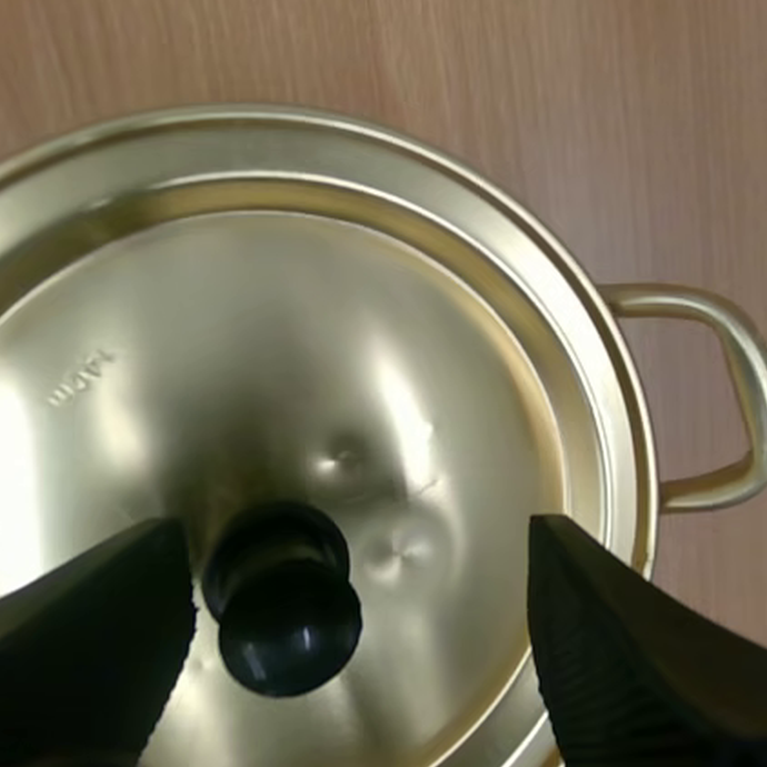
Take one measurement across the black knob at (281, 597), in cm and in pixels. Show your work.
Actual span ~ 3.7 cm
Endpoints: (259, 507), (305, 691)
Span in the image = sqrt((305 - 259)**2 + (691 - 507)**2) = 190 px
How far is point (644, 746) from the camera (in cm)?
7.4
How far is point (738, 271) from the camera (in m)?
0.253
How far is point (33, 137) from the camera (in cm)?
18.2
